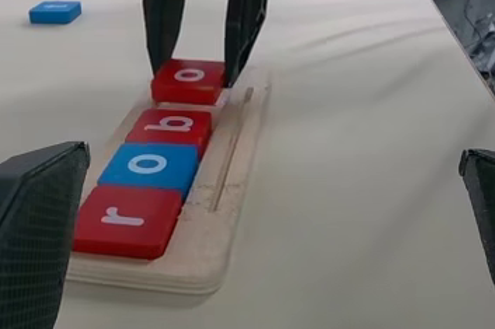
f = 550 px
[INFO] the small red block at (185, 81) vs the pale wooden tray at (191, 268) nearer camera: The pale wooden tray.
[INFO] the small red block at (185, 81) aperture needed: 0.031 m.
